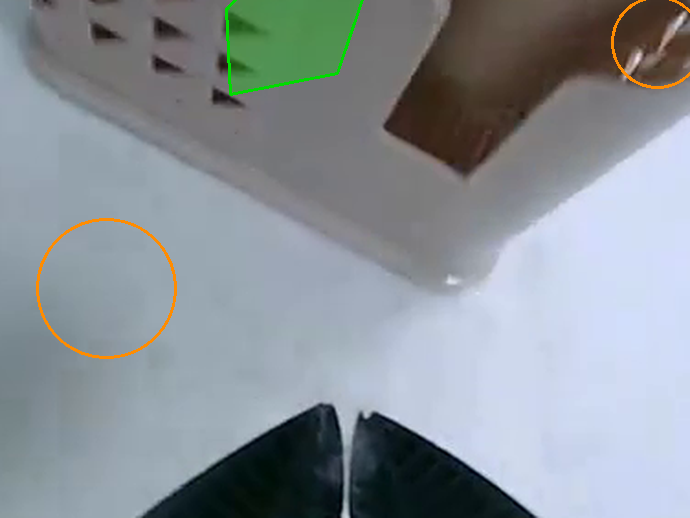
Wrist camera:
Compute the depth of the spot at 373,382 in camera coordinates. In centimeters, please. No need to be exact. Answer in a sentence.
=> From the viewpoint of this photo, the spot at 373,382 is 23cm away.
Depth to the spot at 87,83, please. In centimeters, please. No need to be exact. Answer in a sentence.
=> The camera sees the spot at 87,83 at a depth of 24cm.
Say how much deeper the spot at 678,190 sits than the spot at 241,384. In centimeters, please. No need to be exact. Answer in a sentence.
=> With the spot at 241,384 set to zero depth, the spot at 678,190 sits at 5cm.
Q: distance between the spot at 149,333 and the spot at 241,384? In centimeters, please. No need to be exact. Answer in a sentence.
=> Between the spot at 149,333 and the spot at 241,384, the distance is 3cm.
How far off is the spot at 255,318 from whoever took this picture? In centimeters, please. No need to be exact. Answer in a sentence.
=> Relative to the camera, the spot at 255,318 sits at a depth of 23cm.
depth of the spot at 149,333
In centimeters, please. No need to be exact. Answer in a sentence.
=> The estimated depth of the spot at 149,333 from the camera is 22cm.
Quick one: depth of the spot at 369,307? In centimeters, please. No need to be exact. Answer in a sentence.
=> Along the camera's viewing axis, the spot at 369,307 is 24cm out.
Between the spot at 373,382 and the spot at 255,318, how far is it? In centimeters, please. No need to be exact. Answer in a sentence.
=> The distance separating the spot at 255,318 and the spot at 373,382 is roughly 4cm.
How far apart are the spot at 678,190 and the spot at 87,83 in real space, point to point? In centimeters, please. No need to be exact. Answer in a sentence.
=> The distance of the spot at 678,190 from the spot at 87,83 is about 19cm.
